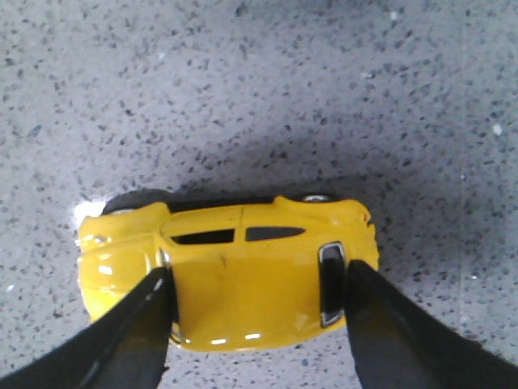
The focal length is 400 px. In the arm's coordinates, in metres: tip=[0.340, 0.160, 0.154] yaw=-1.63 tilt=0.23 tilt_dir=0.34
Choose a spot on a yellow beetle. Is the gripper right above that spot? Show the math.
Yellow beetle: pixel (257, 269)
Where the gripper would land: (266, 294)
Gap right in the picture ~ -0.002 m
Gap up in the picture ~ 0.009 m
Picture right, in the arm's axes = (cos(yaw), sin(yaw)) = (cos(-1.63), sin(-1.63)) = (-0.059, -0.998)
Picture up, in the arm's axes = (-sin(yaw), cos(yaw)) = (0.998, -0.059)
Move = gap right * picture right + gap up * picture up = -0.002 * (-0.059, -0.998) + 0.009 * (0.998, -0.059) = (0.009, 0.001) m
Target = tip + move = (0.340, 0.160) + (0.009, 0.001) = (0.349, 0.161) m
Length of the move = sqrt(0.009**2 + 0.001**2) = 0.009 m
Lined up (within 0.02 m)? 0.009 < 0.02, so yes
